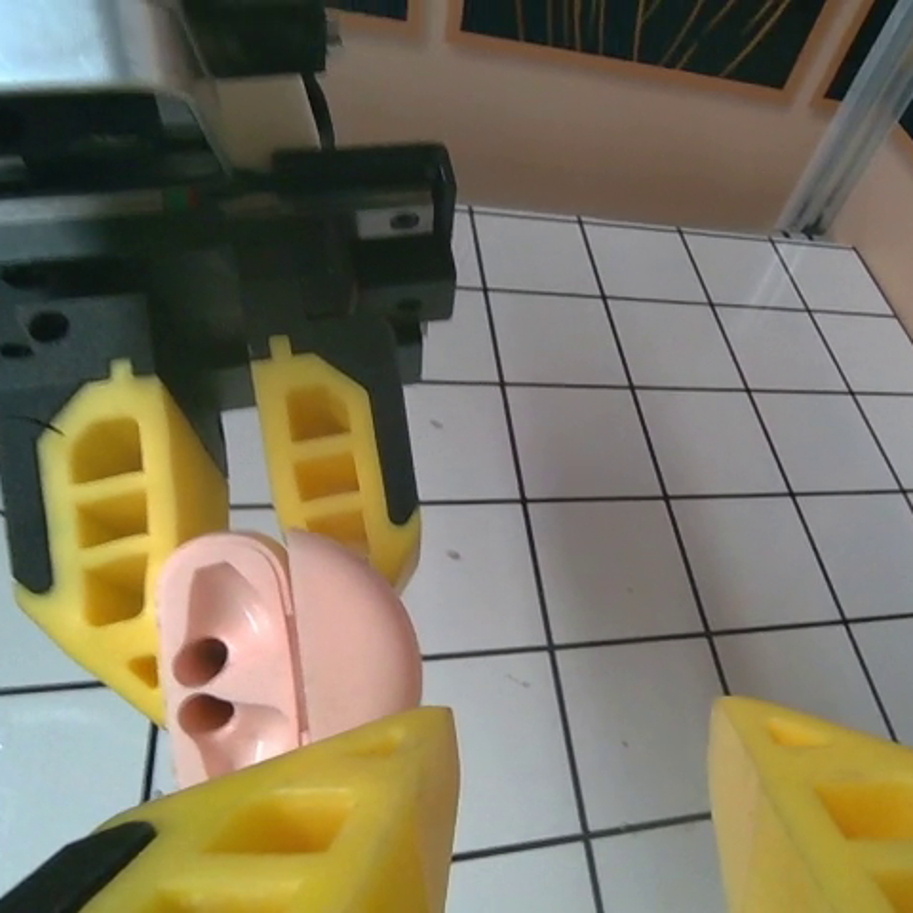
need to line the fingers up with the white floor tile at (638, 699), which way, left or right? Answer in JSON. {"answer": "right"}
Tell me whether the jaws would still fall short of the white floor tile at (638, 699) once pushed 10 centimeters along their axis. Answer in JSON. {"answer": true}
